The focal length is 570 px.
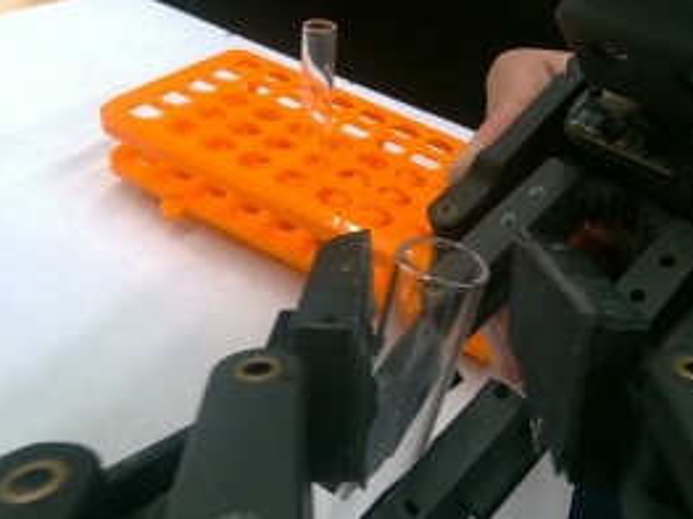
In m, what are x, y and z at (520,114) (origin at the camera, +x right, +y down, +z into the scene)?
(0.047, -0.039, 0.151)

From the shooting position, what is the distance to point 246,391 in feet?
0.220

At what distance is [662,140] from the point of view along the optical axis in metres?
0.121

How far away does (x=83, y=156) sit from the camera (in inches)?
13.58

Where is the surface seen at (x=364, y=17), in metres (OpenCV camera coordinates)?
(0.038, -0.469, 1.110)

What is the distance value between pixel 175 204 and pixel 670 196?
243mm

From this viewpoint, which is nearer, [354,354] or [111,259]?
[354,354]

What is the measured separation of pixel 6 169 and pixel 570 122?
12.05 inches

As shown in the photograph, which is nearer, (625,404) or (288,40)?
(625,404)

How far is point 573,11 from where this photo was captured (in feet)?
0.340

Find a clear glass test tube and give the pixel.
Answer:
(420, 351)

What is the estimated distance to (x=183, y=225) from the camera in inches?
12.41

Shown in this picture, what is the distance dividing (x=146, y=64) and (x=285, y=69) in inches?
5.36

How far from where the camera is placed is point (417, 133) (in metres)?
0.340

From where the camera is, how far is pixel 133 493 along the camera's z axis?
2.66 inches

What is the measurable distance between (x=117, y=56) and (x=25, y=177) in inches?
6.53

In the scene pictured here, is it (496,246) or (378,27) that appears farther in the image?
(378,27)

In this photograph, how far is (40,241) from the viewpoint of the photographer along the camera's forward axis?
0.945 feet
